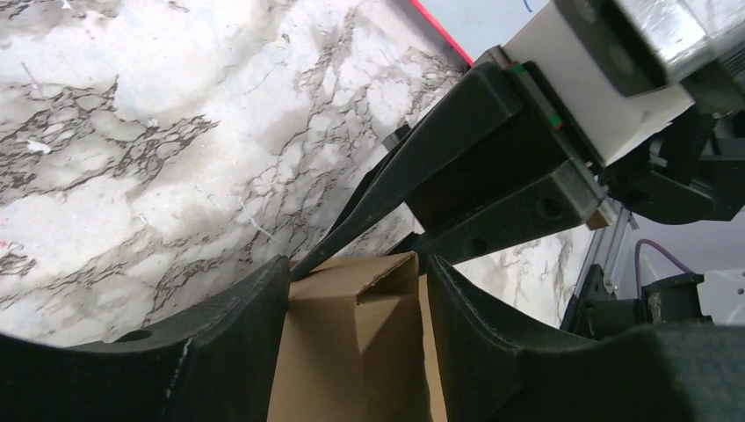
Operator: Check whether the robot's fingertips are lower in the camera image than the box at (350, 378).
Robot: no
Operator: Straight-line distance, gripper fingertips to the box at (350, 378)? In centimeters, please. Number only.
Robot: 4.2
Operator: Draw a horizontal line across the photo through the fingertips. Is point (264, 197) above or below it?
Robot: above
